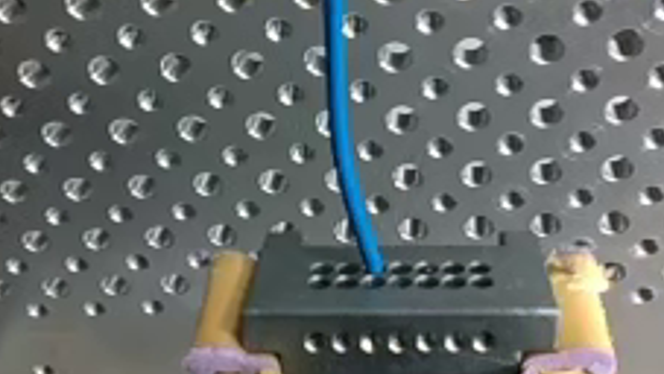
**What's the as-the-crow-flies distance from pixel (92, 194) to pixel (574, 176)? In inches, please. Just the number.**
5.7

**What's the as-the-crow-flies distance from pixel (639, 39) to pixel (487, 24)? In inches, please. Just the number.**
1.6

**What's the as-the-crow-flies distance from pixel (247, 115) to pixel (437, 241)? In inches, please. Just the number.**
2.8

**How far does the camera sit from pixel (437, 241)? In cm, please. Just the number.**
27.3

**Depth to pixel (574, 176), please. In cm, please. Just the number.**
25.2

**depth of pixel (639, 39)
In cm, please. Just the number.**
22.4

